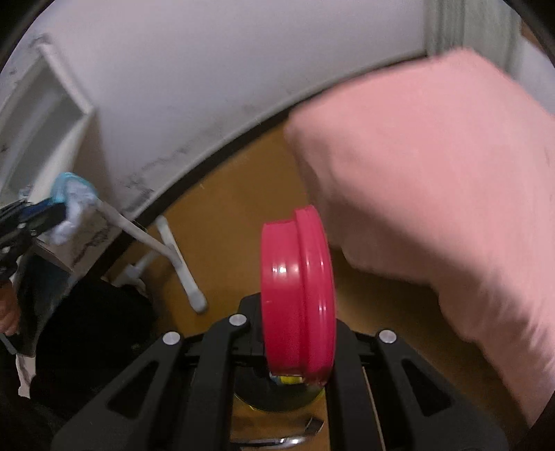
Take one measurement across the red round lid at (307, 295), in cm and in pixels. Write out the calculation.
Real size ≈ 2.4 cm
Opposite edges: (260, 297), (335, 294)
Size in pixels = √((335 − 260)² + (297 − 294)²) = 75 px
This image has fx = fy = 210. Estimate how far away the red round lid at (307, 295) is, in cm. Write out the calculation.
Depth = focal length × real size ÷ size in pixels = 210 × 2.4 ÷ 75 = 6.7 cm
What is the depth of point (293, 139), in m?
0.470
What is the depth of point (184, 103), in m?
0.703
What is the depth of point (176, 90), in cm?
63.6
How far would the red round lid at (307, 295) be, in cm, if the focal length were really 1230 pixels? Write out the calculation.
Depth = focal length × real size ÷ size in pixels = 1230 × 2.4 ÷ 75 = 39.4 cm
